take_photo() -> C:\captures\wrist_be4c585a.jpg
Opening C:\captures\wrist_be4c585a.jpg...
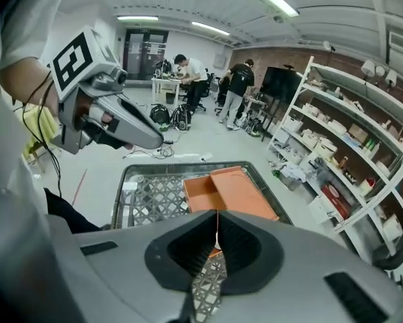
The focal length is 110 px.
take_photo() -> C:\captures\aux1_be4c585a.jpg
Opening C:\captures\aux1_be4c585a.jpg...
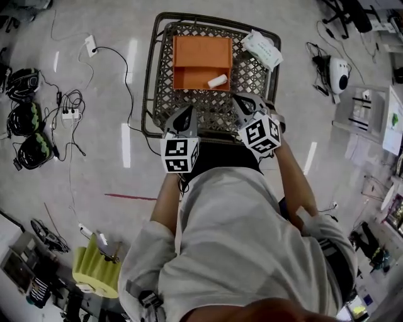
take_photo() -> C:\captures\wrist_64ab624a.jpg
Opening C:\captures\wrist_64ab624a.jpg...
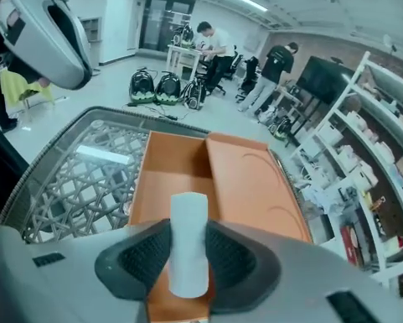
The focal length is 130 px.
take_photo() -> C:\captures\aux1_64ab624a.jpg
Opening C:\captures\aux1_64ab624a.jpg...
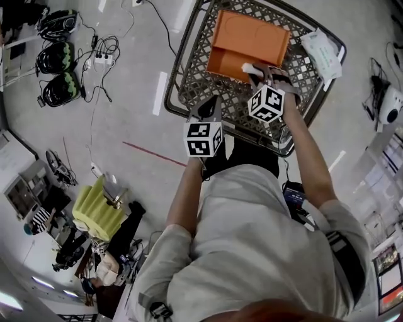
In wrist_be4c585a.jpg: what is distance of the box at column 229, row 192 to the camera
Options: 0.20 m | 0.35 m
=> 0.35 m
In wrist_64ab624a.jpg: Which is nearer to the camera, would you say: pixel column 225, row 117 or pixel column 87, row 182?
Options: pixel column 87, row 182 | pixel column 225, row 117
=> pixel column 87, row 182
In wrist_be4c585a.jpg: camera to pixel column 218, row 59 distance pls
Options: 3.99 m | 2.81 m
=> 3.99 m
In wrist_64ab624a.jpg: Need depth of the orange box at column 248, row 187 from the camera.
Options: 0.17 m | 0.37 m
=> 0.17 m
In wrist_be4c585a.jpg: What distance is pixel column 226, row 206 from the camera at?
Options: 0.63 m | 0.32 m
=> 0.32 m
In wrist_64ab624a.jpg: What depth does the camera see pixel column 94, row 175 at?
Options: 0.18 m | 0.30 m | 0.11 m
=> 0.18 m
